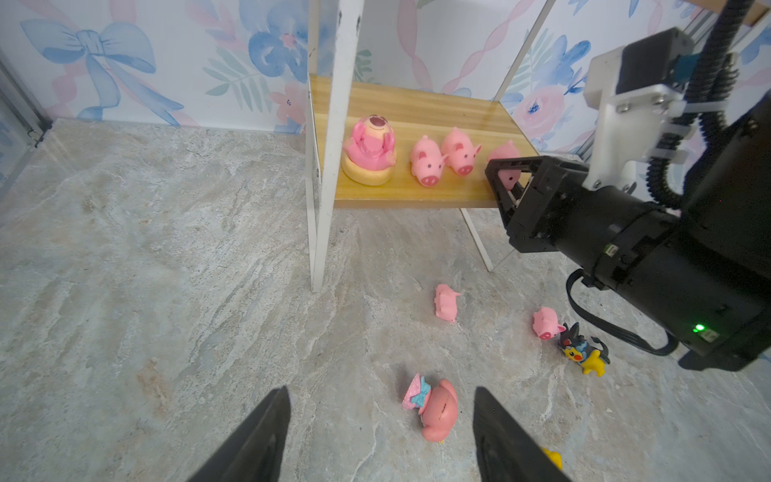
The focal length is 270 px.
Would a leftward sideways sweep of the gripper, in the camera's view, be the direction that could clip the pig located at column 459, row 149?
No
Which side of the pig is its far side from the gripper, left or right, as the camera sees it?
Right
